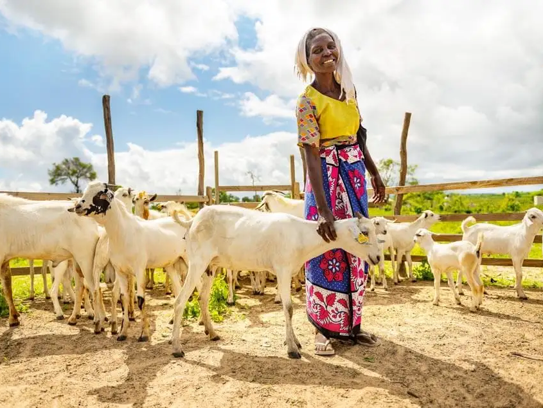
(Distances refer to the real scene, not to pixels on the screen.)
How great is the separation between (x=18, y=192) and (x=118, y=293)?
4.43 meters

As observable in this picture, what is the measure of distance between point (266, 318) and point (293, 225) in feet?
7.96

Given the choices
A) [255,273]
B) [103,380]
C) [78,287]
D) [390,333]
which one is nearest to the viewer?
[103,380]

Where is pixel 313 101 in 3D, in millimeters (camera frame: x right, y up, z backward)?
(444, 1074, -4171)

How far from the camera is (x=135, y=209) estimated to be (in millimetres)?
7831

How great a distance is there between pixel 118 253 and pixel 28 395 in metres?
1.96

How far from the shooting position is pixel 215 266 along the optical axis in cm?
446

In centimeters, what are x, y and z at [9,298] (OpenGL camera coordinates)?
(-402, -146, -605)

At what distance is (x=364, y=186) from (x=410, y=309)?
3.13m

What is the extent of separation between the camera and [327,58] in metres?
4.11

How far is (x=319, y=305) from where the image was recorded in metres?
4.31

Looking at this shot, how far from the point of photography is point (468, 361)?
13.1 feet

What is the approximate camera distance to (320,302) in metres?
4.30

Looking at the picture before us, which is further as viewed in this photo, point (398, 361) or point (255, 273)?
point (255, 273)

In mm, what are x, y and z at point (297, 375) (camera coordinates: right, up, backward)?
(233, -1558, -3619)

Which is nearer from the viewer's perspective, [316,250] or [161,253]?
[316,250]

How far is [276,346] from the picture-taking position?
4489 mm

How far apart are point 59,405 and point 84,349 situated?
1669mm

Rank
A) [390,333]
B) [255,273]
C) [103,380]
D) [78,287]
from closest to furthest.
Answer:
[103,380] → [390,333] → [78,287] → [255,273]

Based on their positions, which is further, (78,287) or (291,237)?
(78,287)

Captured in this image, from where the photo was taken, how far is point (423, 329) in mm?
5184

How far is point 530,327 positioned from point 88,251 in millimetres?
6315

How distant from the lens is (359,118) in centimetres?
440
